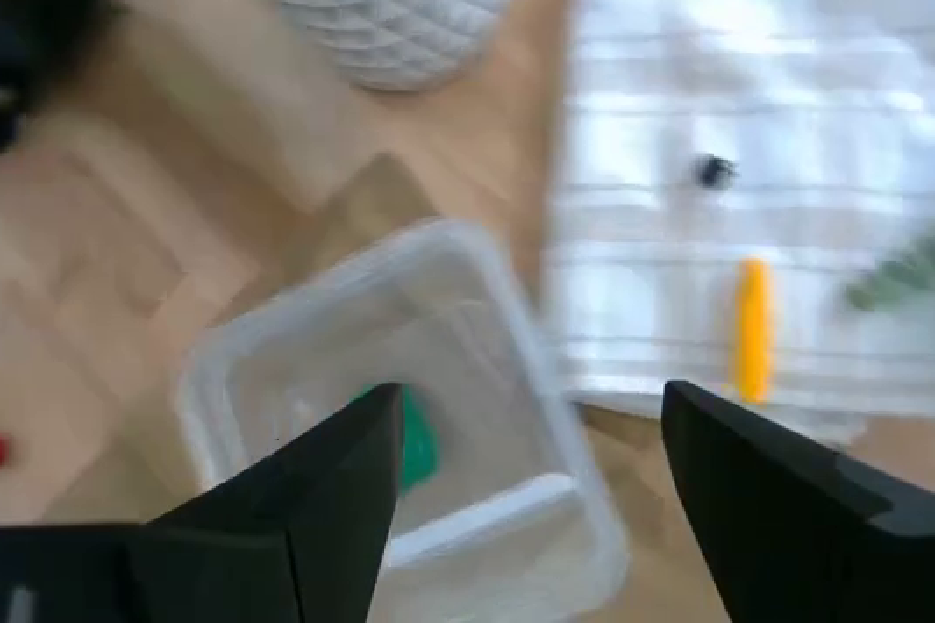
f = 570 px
The side-to-side move that centers the gripper on the white checked cloth at <820, 86> is 15.1 cm to the right.
Measured left/right from the fingertips, the slim yellow-orange toy vegetable sits 11.1 cm to the right.
To line the gripper up with the white checked cloth at <820, 86> in its own frame, it must move 6.1 cm up.
Along the tool axis, the white checked cloth at <820, 86> sits beyond the tool tip by 19.9 cm.
Relative to the camera, the slim yellow-orange toy vegetable sits at a depth of 25.9 cm.
